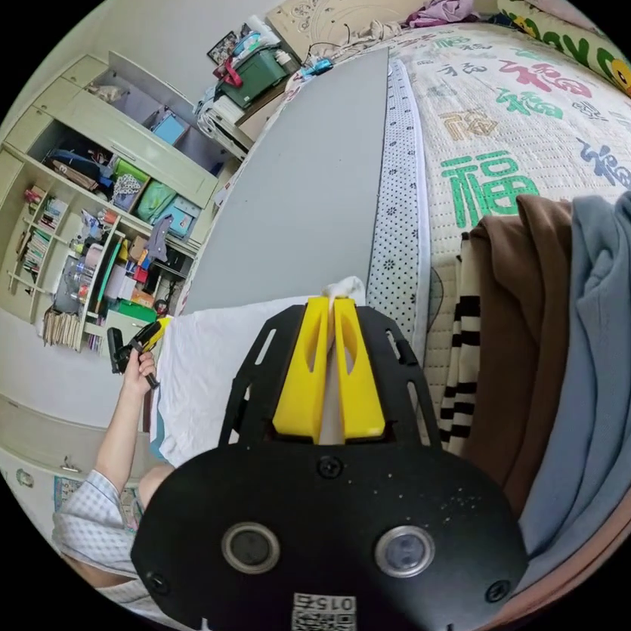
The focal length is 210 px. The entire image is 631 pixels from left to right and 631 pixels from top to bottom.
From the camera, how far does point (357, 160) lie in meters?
0.394

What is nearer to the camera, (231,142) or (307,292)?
(307,292)

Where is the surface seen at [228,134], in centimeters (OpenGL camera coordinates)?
(-114.6, 224.0, -197.2)

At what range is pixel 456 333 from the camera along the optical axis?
21.4 cm

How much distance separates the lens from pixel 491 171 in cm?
22.0

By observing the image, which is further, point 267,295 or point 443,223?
point 267,295

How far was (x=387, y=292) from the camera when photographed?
286 mm

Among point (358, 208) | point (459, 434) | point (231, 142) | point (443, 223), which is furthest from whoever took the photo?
point (231, 142)

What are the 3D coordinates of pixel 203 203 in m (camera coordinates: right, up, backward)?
(-1.831, 1.763, -2.887)

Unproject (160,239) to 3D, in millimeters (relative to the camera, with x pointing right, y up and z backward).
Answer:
(-1704, 801, -1886)

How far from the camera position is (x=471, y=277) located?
18.7 centimetres

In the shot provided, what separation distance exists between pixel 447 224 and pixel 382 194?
0.442 ft

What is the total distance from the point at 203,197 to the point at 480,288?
3.821 metres

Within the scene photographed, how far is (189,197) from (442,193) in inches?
141.53

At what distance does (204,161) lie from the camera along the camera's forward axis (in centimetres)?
289.7

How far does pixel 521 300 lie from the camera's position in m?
0.138

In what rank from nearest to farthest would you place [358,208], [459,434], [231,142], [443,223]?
[459,434]
[443,223]
[358,208]
[231,142]

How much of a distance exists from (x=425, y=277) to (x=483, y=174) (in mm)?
216

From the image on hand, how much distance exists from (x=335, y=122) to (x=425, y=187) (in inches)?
19.06

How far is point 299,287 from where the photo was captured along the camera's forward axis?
0.382 m

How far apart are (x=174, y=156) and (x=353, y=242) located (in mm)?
3733

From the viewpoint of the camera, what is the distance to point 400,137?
345mm

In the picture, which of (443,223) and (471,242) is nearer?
(471,242)
